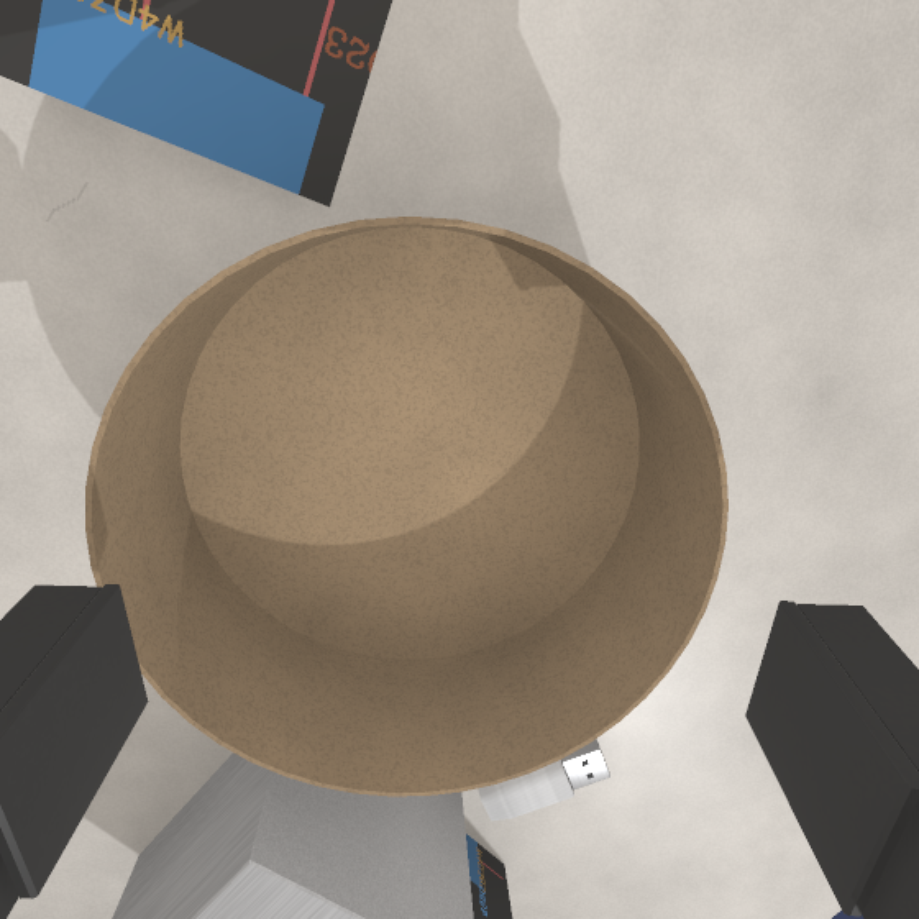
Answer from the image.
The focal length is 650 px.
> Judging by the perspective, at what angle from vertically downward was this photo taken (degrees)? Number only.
20
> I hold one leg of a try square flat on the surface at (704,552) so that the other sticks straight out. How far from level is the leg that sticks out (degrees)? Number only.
1
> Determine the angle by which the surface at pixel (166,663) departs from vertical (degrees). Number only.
1
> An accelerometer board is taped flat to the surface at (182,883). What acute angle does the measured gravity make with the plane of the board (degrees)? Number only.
0
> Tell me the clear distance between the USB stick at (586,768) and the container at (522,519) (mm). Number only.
44
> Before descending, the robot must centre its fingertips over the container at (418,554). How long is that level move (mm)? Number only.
7
